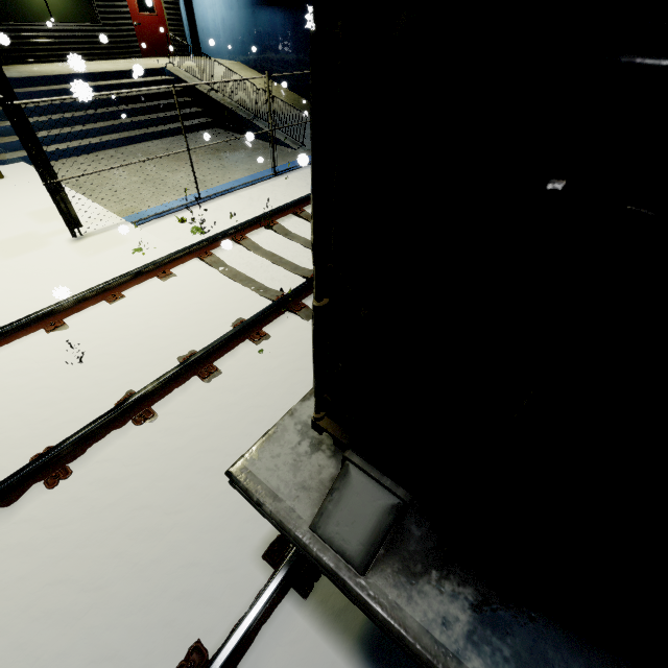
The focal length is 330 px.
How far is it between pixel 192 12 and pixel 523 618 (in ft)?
67.9

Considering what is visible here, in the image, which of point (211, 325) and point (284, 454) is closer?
point (284, 454)

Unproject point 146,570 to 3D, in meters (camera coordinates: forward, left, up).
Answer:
(2.46, 1.38, -1.74)

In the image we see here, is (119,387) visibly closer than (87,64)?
Yes

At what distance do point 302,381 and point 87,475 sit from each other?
6.94 feet

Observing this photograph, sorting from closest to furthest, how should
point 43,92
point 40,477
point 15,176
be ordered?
point 40,477 → point 15,176 → point 43,92

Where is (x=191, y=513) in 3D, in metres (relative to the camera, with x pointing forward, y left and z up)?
(2.75, 1.17, -1.47)

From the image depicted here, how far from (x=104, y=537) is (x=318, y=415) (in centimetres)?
228

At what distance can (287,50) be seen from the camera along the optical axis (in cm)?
1259

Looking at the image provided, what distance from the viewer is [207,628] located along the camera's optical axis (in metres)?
2.24

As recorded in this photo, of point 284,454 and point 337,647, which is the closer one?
point 284,454

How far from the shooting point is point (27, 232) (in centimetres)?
595

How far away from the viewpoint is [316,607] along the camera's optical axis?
234 centimetres

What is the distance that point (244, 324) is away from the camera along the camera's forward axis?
4.14 m

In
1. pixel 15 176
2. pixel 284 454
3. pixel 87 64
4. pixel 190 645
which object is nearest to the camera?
pixel 284 454

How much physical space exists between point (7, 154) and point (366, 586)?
1234 centimetres

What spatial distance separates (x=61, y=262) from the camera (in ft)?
17.4

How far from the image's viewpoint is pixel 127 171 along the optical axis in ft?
28.2

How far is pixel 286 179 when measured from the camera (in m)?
8.09

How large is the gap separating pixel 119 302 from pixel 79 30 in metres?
14.1

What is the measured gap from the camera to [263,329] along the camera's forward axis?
171 inches

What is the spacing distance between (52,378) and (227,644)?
10.6 ft

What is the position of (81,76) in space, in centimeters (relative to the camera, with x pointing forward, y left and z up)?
(1050, 792, 809)
